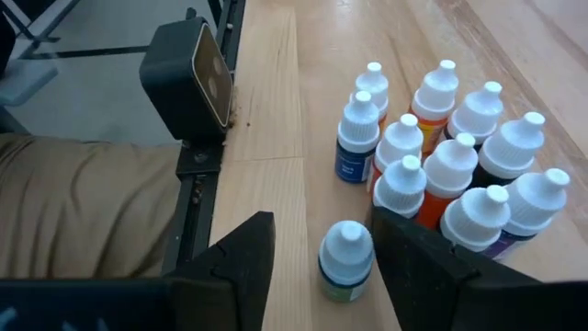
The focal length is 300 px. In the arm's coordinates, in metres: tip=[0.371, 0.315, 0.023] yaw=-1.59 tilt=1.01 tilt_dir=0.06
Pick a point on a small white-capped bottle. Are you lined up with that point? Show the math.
Small white-capped bottle: at (537, 199)
Where the gripper would land if it went straight down: (327, 247)
Error right in the image ≈ 0.068 m
Error up in the image ≈ -0.002 m
Image right, in the arm's axes = (cos(yaw), sin(yaw)) = (cos(-1.59), sin(-1.59)) = (-0.019, -1.000)
Image up, in the arm's axes = (-sin(yaw), cos(yaw)) = (1.000, -0.019)
Move = error right * image right + error up * image up = 0.068 * (-0.019, -1.000) + (-0.002) * (1.000, -0.019) = (-0.003, -0.068) m
Goal = tip + move = (0.371, 0.315) + (-0.003, -0.068) = (0.368, 0.247) m
Length of the move = sqrt((-0.003)^2 + (-0.068)^2) = 0.068 m
Lined up (within 0.02 m)? 0.068 >= 0.02, so no
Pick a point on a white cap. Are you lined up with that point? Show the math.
White cap: at (476, 215)
Where the gripper would land if it went straight down: (327, 247)
Error right in the image ≈ 0.047 m
Error up in the image ≈ -0.007 m (measured in the arm's xy plane; from this camera angle, the point appears above the landing spot)
Image right, in the arm's axes = (cos(yaw), sin(yaw)) = (cos(-1.59), sin(-1.59)) = (-0.019, -1.000)
Image up, in the arm's axes = (-sin(yaw), cos(yaw)) = (1.000, -0.019)
Move = error right * image right + error up * image up = 0.047 * (-0.019, -1.000) + (-0.007) * (1.000, -0.019) = (-0.008, -0.047) m
Goal = tip + move = (0.371, 0.315) + (-0.008, -0.047) = (0.363, 0.268) m
Length of the move = sqrt((-0.008)^2 + (-0.047)^2) = 0.048 m
Lined up (within 0.02 m)? 0.048 >= 0.02, so no
